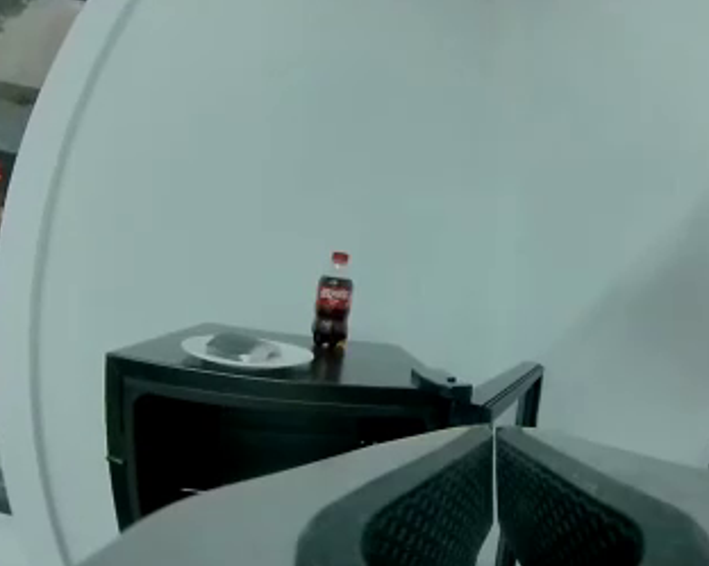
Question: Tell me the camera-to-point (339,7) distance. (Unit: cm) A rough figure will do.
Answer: 75 centimeters.

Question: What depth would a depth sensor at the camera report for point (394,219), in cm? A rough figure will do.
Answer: 81 centimeters.

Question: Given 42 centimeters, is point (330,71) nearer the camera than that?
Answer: Nope.

